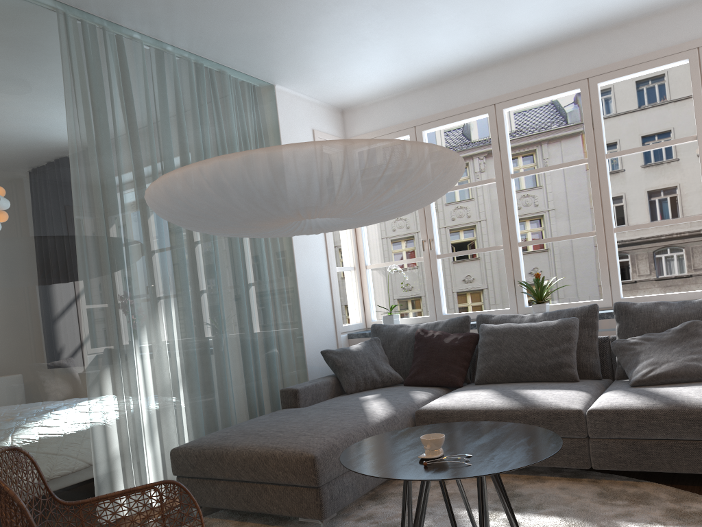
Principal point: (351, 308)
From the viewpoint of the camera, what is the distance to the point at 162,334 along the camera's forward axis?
11.5ft

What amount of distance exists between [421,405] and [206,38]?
2620 millimetres

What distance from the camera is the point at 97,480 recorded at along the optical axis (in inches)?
121

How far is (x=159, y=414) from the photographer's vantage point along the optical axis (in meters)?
3.44

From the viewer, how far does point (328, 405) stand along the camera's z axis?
12.5 ft

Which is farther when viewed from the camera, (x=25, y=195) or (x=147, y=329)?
(x=147, y=329)

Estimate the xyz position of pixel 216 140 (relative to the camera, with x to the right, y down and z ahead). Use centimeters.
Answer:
(-90, -112, 404)

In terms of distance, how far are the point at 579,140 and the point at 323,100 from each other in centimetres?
5667

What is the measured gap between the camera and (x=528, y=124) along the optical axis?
5840cm

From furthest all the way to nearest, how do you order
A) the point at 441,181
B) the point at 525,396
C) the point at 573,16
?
1. the point at 573,16
2. the point at 525,396
3. the point at 441,181

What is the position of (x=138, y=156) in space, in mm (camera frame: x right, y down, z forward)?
(-1219, -874, 3482)

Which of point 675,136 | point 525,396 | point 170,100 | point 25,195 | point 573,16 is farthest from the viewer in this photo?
point 675,136

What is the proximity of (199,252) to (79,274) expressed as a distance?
858mm

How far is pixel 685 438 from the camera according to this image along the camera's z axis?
282 centimetres

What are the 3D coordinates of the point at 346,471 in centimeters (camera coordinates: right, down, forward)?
(-2, 79, 294)

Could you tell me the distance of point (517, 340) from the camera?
393cm

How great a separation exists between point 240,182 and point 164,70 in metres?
1.94

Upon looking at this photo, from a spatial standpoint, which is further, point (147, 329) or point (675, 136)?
point (675, 136)

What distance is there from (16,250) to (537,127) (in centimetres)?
6087

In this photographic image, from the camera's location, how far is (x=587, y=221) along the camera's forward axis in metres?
56.0

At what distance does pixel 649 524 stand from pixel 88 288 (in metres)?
2.85

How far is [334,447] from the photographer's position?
2.88 meters

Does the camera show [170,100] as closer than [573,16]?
Yes
